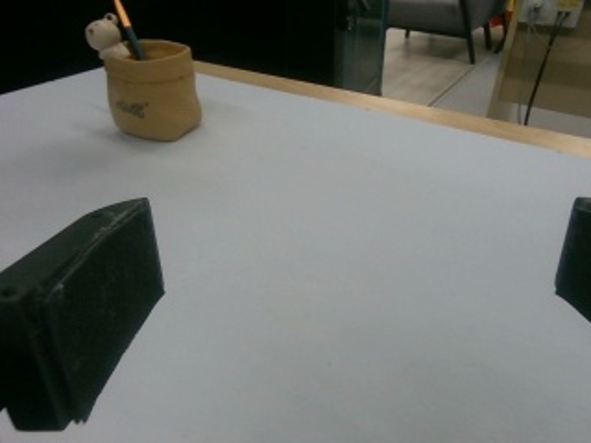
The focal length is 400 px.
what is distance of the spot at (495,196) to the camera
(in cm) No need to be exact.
About 30 centimetres.

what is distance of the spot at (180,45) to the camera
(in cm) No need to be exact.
About 40 centimetres.

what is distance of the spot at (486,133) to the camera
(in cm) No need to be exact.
About 44 centimetres.

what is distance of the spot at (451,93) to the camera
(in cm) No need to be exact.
About 251 centimetres.

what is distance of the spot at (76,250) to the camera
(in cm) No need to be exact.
About 7 centimetres.

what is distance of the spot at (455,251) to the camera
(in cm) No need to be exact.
About 25 centimetres.

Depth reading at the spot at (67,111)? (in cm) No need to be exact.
About 47 centimetres.

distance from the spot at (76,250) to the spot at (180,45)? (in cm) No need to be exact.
About 38 centimetres.

